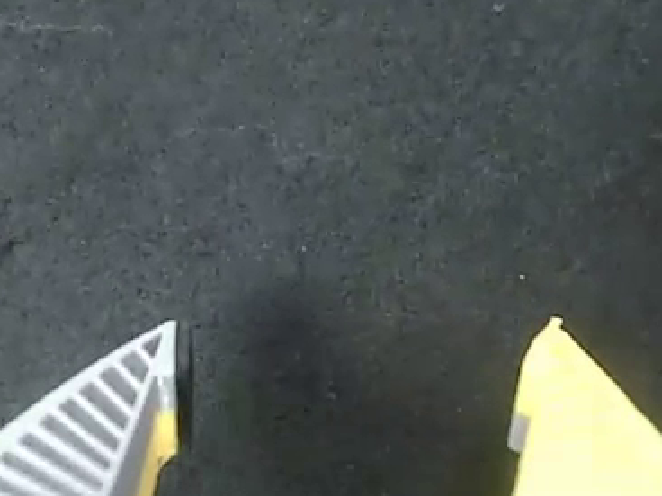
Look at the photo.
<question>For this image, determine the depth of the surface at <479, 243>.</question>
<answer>149 mm</answer>
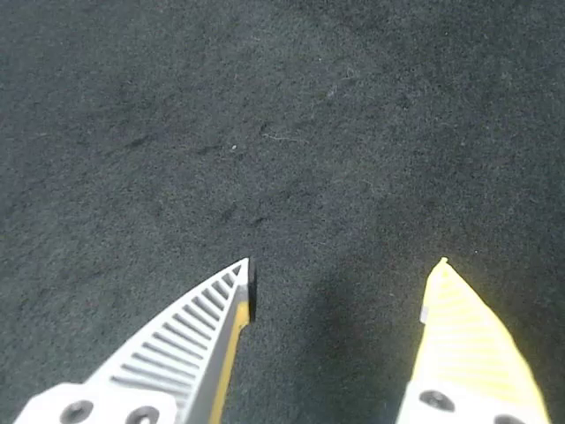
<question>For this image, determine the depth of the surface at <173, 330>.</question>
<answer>96 mm</answer>
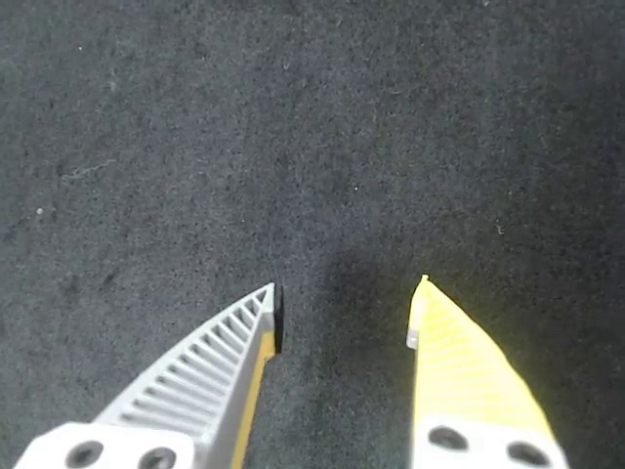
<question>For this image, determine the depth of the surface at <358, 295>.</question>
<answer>145 mm</answer>
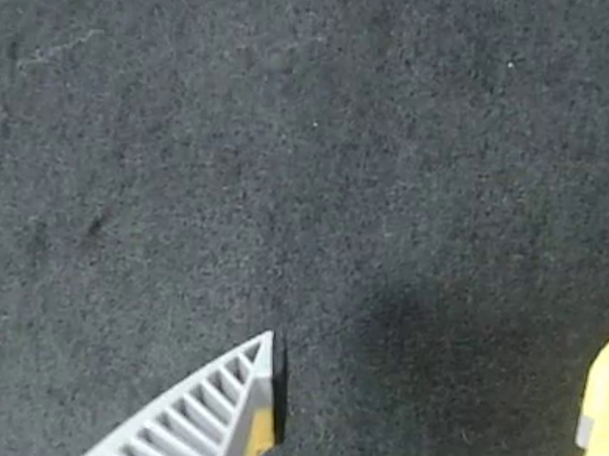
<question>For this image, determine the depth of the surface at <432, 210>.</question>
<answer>138 mm</answer>
